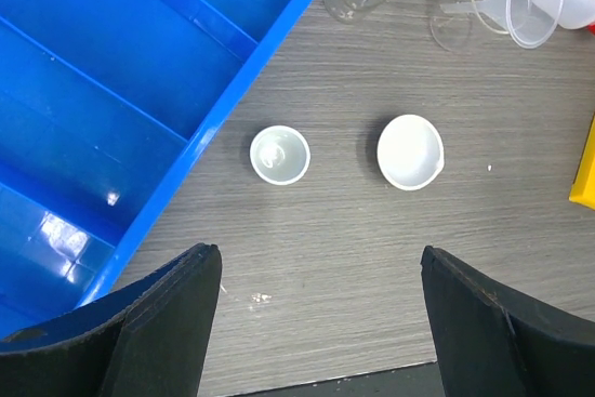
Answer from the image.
Ignoring sideways offset, the white squeeze bottle is ahead of the fingertips along the gripper's axis by 30 cm.
Projected onto the approach axis, the distance from the fingertips to the blue bin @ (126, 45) comes to 21 cm.
The white squeeze bottle lies to the gripper's right.
The blue bin lies to the gripper's left.
